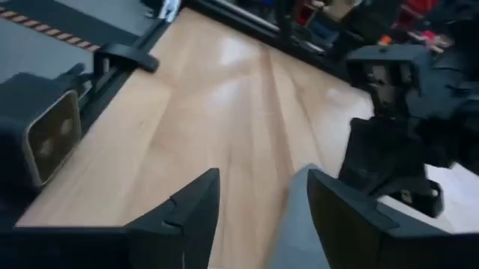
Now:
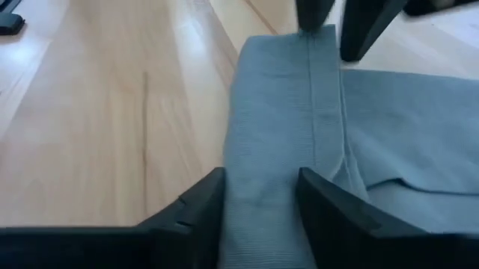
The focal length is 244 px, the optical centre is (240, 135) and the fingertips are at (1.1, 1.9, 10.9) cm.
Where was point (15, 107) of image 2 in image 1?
[150, 137]
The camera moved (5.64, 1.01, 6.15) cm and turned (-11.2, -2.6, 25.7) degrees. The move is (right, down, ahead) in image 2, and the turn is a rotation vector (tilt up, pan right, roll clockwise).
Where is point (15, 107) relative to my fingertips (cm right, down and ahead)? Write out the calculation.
Same point in image 1: (150, 137)
Lens distortion: small
With the camera's turn undone = (150, 137) rotated by (11.2, 2.6, -25.7) degrees = (161, 127)
Disparity in x = 161 - 15 = 146 px
Pixels from centre = 161 - 240 = -79 px
Depth = (focal length * move right - pixels from centre * move ahead) / disparity = (244 * 5.64 - (-79) * 6.15) / 146 = (1376.16 - (-485.85)) / 146 = 1862.01 / 146 = 12.8 cm
Right of the camera: about -12.0 cm
Down from the camera: about -1.5 cm
Offset = (right, down, depth) - fingertips = (-12.0, -1.5, 12.8) - (1.1, 1.9, 10.9) = (-13.1, -3.4, 1.9) cm
Would the fingertips close on that exact spot? no
